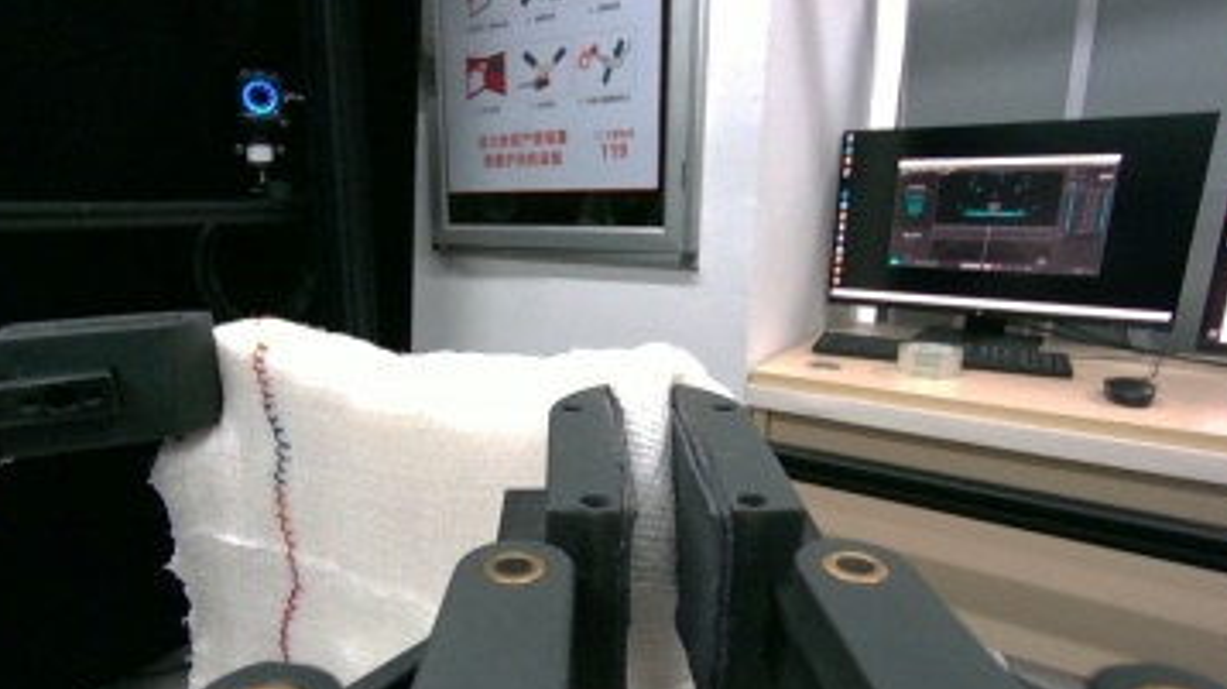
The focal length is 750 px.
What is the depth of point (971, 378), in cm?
125.4
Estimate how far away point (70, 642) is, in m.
1.435
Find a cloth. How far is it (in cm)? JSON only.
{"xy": [334, 495], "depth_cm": 16.1}
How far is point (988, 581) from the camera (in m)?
1.195
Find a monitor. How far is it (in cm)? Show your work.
Location: (1019, 221)
Opposite edges: (1018, 124), (1026, 315)
Span in pixels = √((1026 - 1018)² + (315 - 124)²) = 191 px
Real span ≈ 35.2 cm
Depth = focal length · real span / span in pixels = 750 · 35.2 / 191 = 138.2 cm
